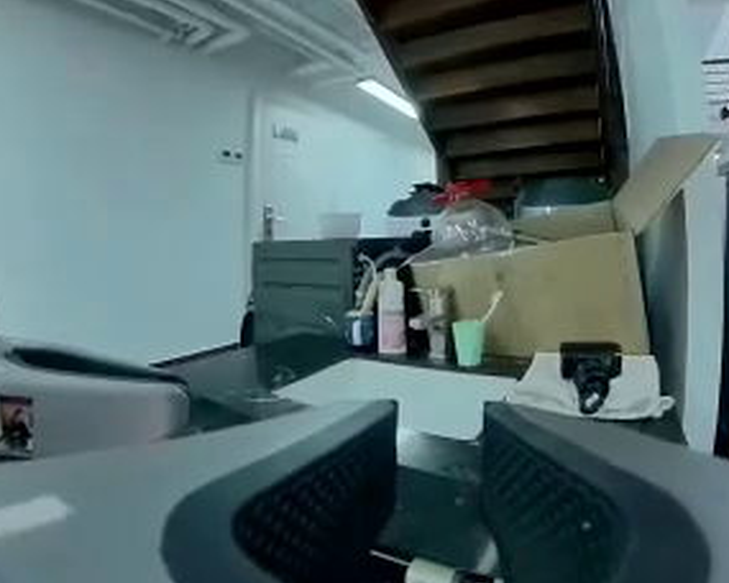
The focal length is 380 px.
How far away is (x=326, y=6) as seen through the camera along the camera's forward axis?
2248mm

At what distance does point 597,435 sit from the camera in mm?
80

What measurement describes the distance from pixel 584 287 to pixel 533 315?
0.134m

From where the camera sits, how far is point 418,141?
440.9 centimetres

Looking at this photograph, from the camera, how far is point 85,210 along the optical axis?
6.897ft

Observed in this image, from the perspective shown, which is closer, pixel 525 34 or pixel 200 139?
pixel 525 34

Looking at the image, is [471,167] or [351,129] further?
[351,129]

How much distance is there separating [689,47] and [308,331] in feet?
4.852

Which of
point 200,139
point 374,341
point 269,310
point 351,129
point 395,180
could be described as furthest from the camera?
point 395,180

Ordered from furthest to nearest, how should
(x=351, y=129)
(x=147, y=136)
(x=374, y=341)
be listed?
(x=351, y=129)
(x=147, y=136)
(x=374, y=341)

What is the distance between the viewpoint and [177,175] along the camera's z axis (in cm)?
252.8

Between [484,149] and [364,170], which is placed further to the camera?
[364,170]

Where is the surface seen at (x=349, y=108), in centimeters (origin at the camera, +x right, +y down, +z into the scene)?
(-20.8, -187.5, 373.2)

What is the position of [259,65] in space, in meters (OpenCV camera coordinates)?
(-0.939, -1.823, 2.865)

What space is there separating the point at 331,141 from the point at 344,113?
0.372 m

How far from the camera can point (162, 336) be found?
257.4cm

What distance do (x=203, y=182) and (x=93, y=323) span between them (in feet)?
3.879

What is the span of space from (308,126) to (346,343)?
2.883 metres

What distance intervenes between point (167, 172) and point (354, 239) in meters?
1.890

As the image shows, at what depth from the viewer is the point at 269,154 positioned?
3.106 m

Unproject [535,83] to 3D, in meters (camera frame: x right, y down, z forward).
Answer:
(1.010, -1.243, 1.936)

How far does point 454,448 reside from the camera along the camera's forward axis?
0.499m

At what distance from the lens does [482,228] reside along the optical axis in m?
1.023
